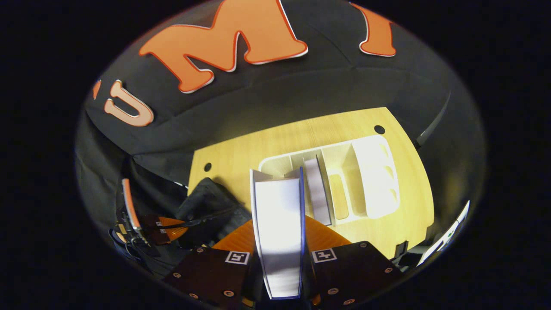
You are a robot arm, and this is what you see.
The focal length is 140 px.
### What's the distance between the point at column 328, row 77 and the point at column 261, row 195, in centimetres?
~43.3 cm

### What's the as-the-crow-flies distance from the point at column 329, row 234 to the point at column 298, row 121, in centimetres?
~58.1 cm

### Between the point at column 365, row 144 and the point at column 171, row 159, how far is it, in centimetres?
~105.3 cm

